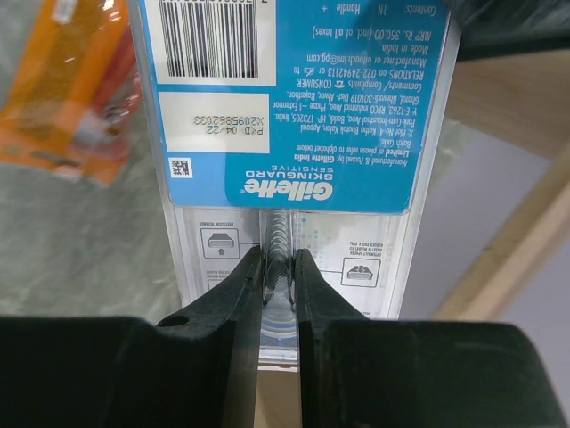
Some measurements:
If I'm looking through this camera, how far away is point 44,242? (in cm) 25.5
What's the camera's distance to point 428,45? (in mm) 92
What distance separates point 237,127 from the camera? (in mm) 108
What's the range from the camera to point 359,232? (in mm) 136
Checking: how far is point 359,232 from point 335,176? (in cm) 3.1
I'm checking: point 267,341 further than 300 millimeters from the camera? no
